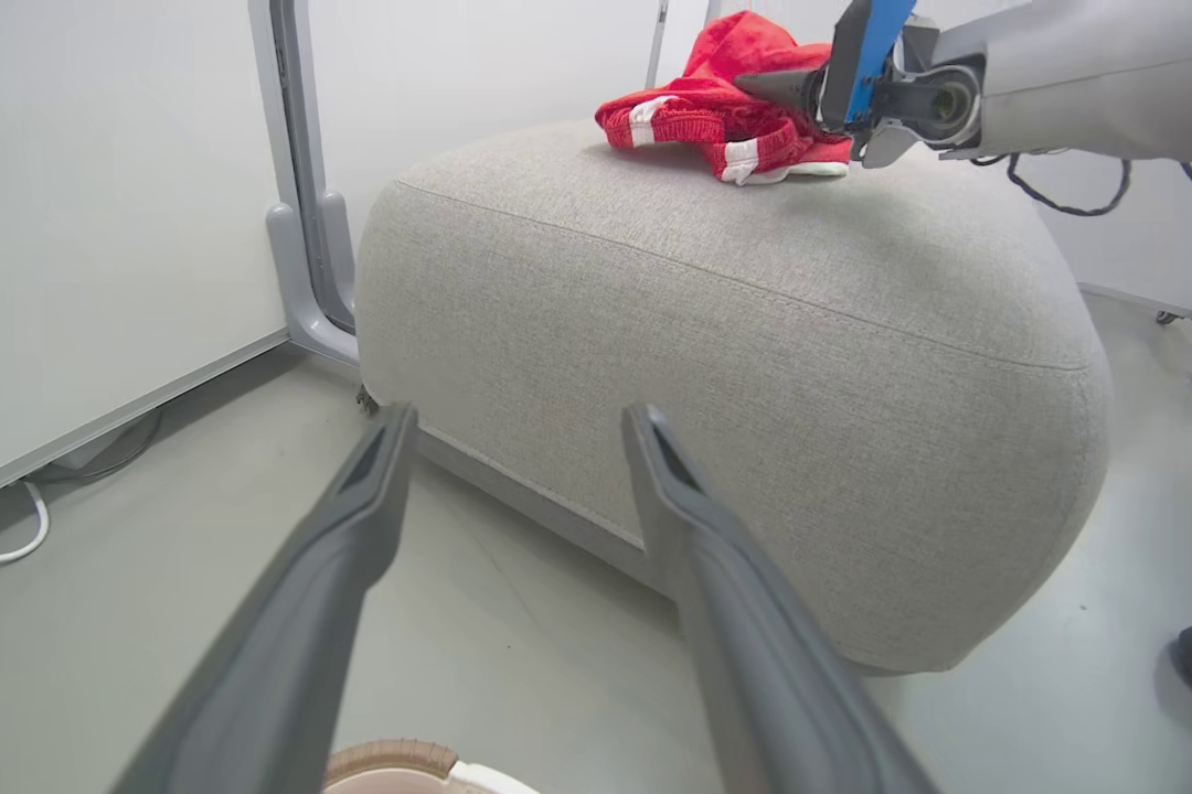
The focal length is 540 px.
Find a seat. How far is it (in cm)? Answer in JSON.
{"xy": [714, 331], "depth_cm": 32.3}
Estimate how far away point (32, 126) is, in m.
0.425
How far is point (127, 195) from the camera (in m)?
0.506
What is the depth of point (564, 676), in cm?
45.4
